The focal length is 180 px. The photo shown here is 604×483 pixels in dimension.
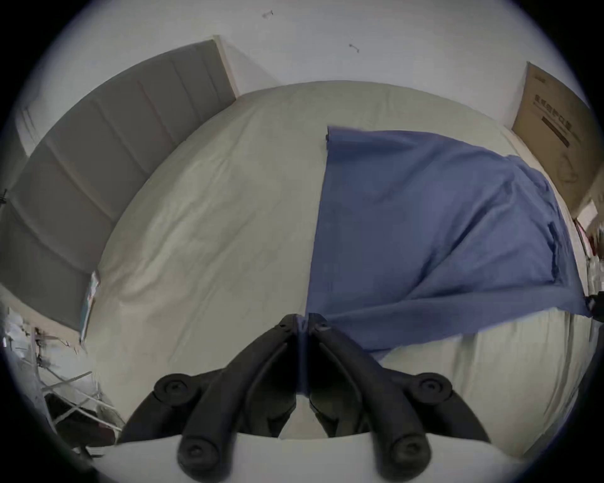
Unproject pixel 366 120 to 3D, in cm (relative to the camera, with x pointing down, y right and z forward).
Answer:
(-25.4, 13.4, 30.3)

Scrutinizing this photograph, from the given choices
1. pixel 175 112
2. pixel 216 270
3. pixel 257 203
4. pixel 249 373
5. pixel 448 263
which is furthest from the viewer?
pixel 175 112

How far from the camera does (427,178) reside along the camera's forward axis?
195mm

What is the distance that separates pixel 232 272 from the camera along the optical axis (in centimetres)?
17.6

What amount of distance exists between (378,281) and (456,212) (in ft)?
0.469

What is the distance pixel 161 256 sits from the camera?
0.674 ft

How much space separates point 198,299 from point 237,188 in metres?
0.160

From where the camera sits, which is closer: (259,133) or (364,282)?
(364,282)

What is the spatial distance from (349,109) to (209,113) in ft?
1.835

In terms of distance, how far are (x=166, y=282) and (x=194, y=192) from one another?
6.22 inches

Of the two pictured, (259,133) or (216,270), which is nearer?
(216,270)

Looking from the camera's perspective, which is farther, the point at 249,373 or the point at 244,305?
the point at 244,305

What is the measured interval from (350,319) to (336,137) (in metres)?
0.259

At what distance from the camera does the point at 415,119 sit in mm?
300

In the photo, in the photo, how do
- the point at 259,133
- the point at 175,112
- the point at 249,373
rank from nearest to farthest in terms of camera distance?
the point at 249,373, the point at 259,133, the point at 175,112

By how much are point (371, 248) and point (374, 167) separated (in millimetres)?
119

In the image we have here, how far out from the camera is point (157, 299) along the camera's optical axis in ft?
0.570

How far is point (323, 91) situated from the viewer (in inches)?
18.34

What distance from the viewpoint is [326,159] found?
24.5 cm

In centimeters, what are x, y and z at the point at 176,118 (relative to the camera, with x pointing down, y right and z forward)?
(-41.7, -42.2, 40.8)

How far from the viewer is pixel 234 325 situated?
14.9 centimetres

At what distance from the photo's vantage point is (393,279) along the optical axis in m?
0.146

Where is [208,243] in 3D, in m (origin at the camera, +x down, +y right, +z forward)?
(0.002, -0.115, 0.201)
